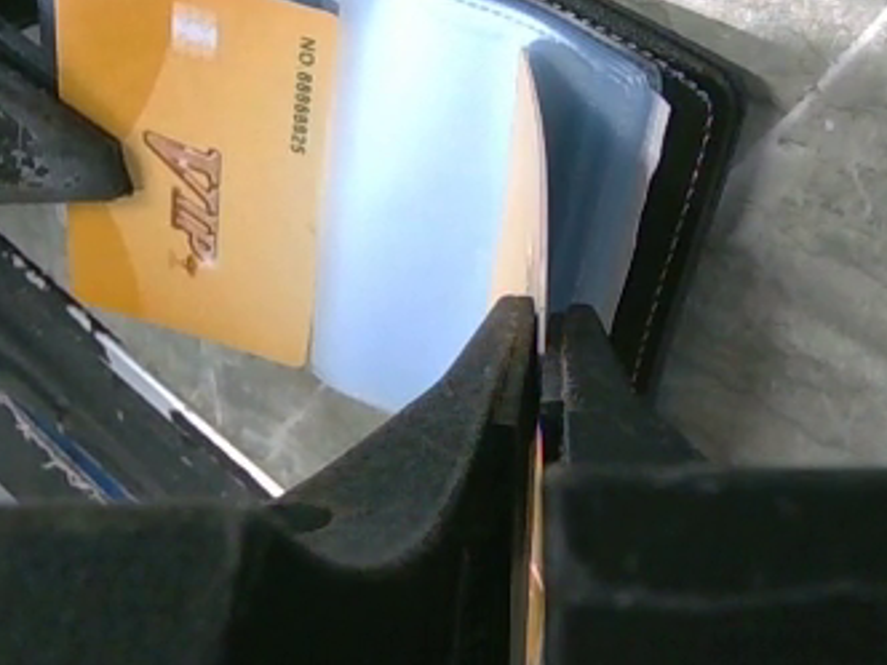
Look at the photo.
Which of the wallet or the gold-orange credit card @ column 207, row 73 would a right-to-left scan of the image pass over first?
the wallet
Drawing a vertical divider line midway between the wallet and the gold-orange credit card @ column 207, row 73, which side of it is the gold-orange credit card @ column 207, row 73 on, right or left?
left
